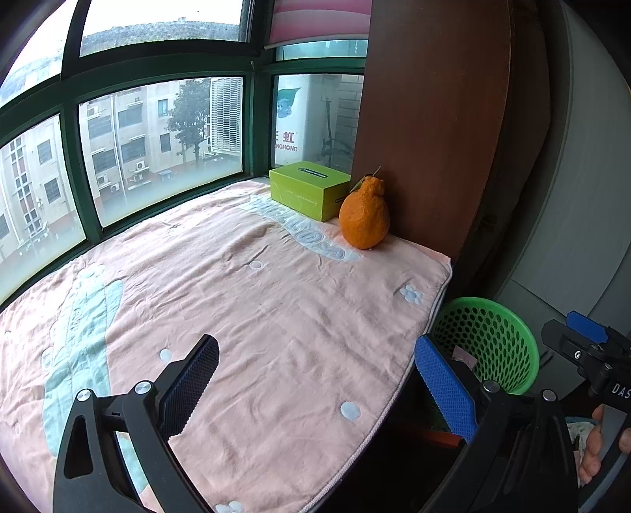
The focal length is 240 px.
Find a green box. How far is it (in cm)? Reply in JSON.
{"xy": [314, 189], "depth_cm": 54.3}
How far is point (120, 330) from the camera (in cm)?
29.1
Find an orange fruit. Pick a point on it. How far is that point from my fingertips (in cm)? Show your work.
Where the fingertips would meet: at (314, 331), depth ≈ 13.1 cm
Orange fruit: at (364, 216), depth ≈ 44.9 cm
Forward = object depth − fingertip depth = 44.9 − 13.1 = 31.8 cm
Right of the fingertips ≈ 9.6 cm
Down from the fingertips ≈ -13.4 cm
Total distance = √(forward² + right² + down²) = √(31.8² + 9.6² + (-13.4)²) = 35.8 cm
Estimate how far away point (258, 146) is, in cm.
79.2
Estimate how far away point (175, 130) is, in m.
0.558
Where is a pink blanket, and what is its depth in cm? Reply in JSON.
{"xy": [316, 323], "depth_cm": 34.4}
